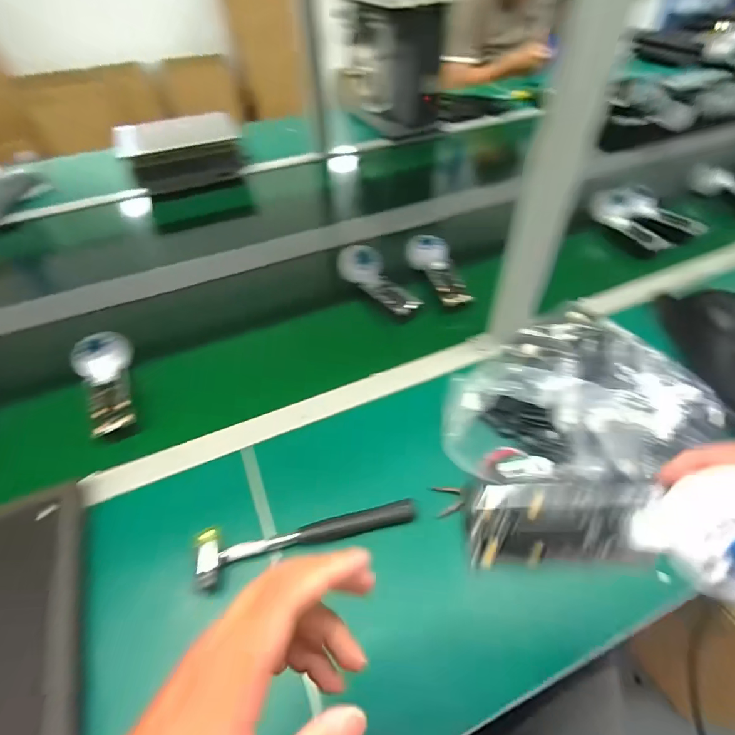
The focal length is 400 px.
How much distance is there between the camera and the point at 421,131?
121.5cm

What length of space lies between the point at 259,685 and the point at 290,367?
0.473m

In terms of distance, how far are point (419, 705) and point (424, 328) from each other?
515 millimetres

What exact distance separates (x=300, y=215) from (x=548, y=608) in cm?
130.3

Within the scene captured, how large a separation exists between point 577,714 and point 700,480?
0.403m

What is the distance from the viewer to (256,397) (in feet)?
1.958

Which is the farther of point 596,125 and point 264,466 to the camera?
point 596,125

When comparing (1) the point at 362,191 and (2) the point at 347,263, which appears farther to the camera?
(1) the point at 362,191

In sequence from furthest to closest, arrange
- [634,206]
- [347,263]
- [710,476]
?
[634,206] > [347,263] > [710,476]

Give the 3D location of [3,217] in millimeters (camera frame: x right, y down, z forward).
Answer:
(-897, -369, 994)

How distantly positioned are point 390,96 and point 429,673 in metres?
1.419

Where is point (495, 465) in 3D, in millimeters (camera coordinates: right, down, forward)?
(157, 120, 494)

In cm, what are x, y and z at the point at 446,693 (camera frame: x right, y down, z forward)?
(10.0, 41.1, 50.8)

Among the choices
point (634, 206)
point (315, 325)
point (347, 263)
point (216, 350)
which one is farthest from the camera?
point (634, 206)

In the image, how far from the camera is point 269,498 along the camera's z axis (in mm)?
486

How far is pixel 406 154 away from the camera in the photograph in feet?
4.252

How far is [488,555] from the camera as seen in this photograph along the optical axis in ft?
0.745

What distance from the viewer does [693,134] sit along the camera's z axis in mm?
1205

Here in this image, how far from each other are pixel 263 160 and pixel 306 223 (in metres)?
0.281

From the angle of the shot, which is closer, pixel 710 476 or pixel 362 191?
pixel 710 476

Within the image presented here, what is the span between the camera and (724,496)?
0.722ft

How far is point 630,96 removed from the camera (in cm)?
119.8

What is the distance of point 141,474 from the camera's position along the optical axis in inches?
19.42
